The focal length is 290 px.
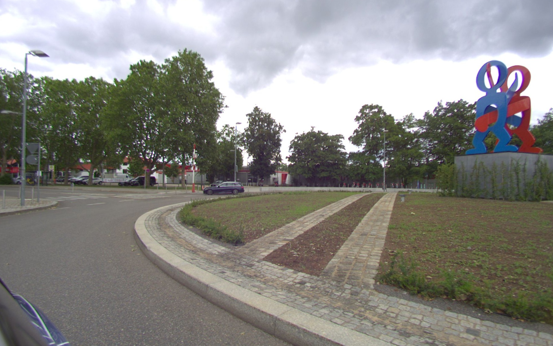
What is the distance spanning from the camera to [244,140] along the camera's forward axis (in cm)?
6291

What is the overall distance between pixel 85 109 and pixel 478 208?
193 ft

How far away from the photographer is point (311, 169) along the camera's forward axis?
54.8 meters

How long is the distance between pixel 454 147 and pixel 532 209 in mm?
43370

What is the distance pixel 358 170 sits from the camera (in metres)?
53.2

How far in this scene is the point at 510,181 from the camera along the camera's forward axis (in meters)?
13.8

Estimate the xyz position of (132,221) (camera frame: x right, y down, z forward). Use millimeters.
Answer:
(-5875, 1932, 11886)

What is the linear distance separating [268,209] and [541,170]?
43.1ft

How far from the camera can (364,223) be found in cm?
818

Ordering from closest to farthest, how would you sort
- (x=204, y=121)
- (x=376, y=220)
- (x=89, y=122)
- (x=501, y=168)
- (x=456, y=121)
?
(x=376, y=220), (x=501, y=168), (x=204, y=121), (x=456, y=121), (x=89, y=122)

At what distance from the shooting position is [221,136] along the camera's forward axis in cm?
6298

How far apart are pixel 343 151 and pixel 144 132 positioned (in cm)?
3514

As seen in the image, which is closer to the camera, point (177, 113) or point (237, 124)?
point (237, 124)

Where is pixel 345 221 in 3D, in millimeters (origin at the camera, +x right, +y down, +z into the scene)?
(2089, 1434, 8970)

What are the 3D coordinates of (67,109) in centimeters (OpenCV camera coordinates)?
(-3586, -1062, 4954)

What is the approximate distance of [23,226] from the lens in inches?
417

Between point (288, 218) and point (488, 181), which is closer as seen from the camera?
point (288, 218)

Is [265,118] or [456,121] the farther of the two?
[265,118]

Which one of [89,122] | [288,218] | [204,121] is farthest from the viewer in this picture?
[89,122]

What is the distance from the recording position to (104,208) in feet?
61.3

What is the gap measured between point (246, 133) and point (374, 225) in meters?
54.6

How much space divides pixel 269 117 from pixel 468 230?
55861 mm

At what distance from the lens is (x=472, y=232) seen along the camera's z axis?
270 inches
